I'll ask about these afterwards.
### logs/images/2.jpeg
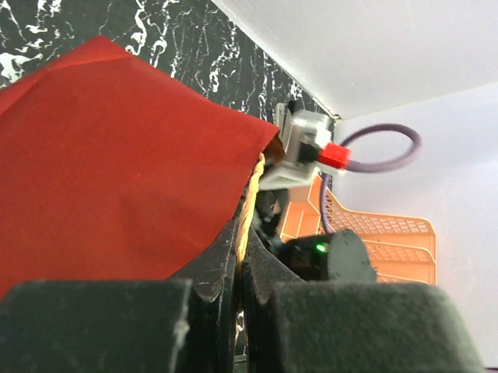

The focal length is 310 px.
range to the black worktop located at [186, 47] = 571 millimetres
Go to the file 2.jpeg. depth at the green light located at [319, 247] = 233 millimetres
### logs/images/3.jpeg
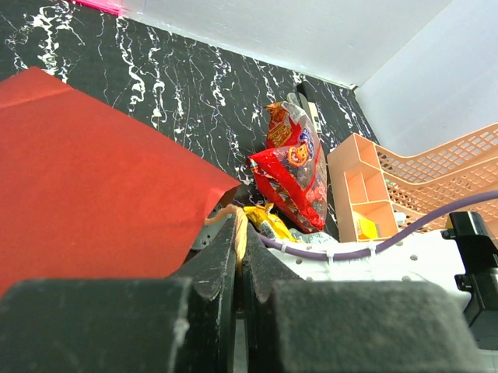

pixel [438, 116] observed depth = 821 millimetres
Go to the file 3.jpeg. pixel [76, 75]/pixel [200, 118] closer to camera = Pixel [76, 75]
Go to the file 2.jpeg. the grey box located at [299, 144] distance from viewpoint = 221 millimetres
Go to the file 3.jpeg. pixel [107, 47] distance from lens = 553 millimetres
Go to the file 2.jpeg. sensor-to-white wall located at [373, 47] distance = 761 millimetres
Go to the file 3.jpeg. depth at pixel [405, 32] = 884 millimetres
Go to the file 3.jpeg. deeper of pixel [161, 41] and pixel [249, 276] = Pixel [161, 41]
